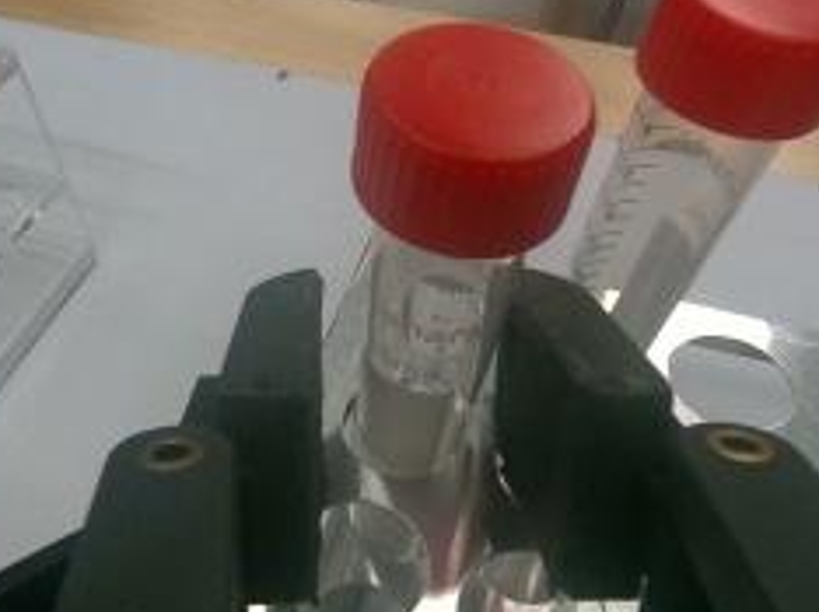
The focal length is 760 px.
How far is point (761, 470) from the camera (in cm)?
6.8
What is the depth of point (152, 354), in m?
0.218
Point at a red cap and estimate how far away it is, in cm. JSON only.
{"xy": [477, 103], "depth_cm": 5.7}
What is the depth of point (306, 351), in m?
0.082
